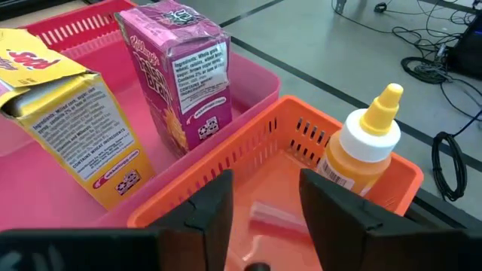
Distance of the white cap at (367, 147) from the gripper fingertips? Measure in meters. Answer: 0.054 meters
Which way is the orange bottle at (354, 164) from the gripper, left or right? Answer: right
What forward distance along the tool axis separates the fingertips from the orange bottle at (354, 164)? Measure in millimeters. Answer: 20 millimeters
